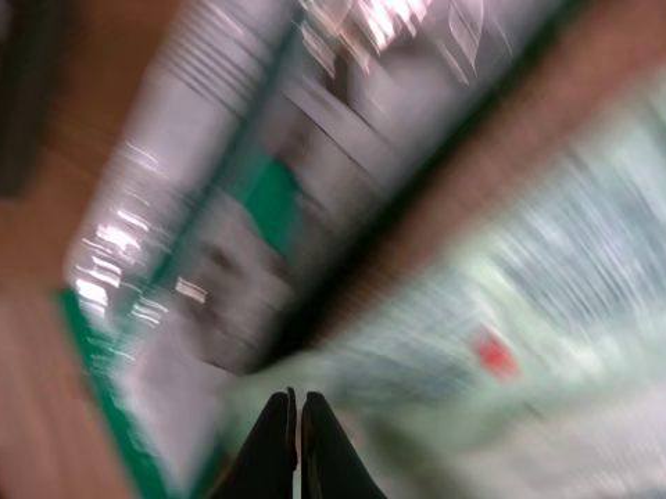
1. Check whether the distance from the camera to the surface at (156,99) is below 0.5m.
yes
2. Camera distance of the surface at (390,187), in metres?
0.129
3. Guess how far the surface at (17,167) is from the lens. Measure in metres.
0.338
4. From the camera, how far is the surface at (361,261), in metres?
0.135
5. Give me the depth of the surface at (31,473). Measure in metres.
0.278
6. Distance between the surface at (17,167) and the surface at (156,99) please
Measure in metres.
0.202
